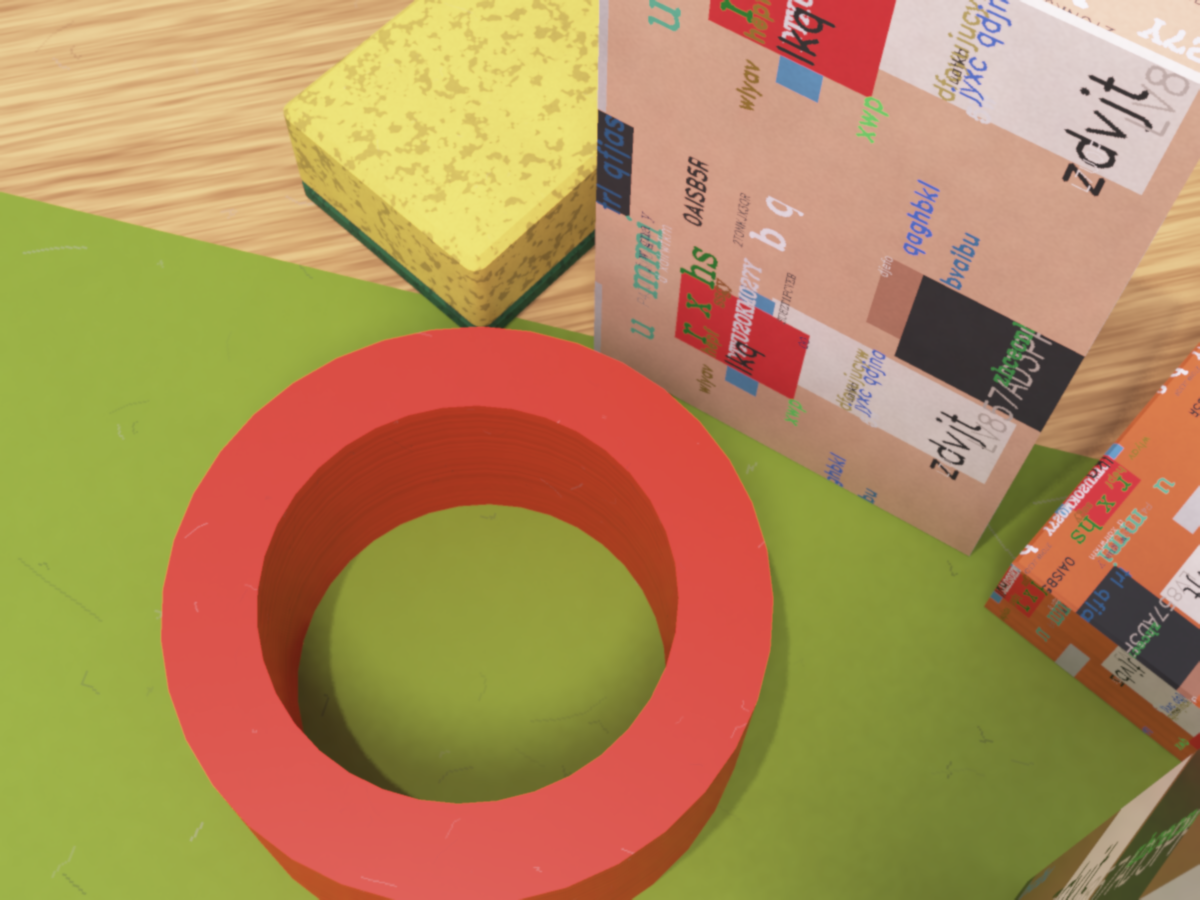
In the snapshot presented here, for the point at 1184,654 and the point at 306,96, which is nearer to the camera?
the point at 1184,654

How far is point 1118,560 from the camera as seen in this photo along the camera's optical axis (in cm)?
32.8

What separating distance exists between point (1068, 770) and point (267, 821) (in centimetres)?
16.0

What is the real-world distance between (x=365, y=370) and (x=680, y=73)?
0.290 feet

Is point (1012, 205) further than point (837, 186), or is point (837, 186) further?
point (837, 186)

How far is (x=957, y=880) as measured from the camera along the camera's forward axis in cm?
32.8

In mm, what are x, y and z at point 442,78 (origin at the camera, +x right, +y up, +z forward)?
(-35, 82, 367)

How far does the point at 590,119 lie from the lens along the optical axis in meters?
0.36

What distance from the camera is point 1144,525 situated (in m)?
0.33

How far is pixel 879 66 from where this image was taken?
0.24 m

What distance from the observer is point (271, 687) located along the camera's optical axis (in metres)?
0.29

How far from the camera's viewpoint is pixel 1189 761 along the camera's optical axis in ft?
0.78

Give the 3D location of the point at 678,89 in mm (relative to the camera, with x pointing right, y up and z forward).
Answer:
(13, 60, 276)

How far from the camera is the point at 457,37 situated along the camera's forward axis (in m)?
0.37

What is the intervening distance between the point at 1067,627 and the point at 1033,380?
0.07 metres

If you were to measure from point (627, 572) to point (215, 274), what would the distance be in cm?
11.9

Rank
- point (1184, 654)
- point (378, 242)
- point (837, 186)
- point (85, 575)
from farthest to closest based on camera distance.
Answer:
point (378, 242) > point (85, 575) > point (1184, 654) > point (837, 186)
